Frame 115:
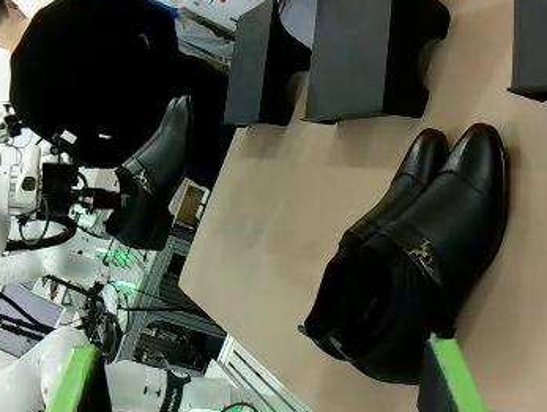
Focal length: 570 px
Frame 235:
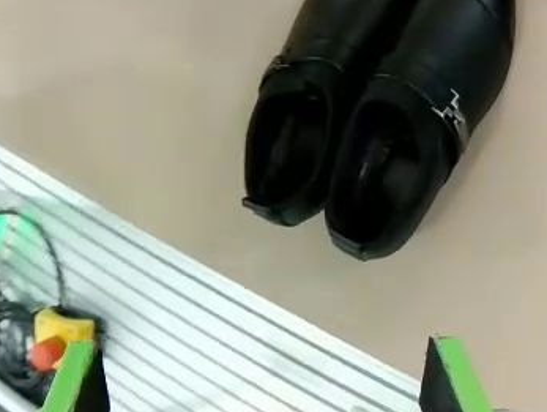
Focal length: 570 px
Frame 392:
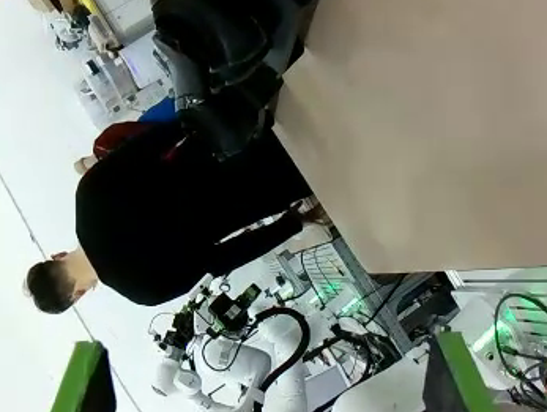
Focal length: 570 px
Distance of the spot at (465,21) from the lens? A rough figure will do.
18 inches
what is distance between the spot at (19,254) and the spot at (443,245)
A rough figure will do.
212 inches
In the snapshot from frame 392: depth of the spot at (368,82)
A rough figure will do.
28 inches
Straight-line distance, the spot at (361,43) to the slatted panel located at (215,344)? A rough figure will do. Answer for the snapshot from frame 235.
18 inches
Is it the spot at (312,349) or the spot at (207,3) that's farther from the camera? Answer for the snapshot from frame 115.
The spot at (207,3)
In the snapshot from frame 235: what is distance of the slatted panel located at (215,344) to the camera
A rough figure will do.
28 inches
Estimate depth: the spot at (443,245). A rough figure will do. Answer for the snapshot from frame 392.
31 inches
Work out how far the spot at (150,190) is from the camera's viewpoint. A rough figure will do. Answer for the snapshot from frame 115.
37 inches
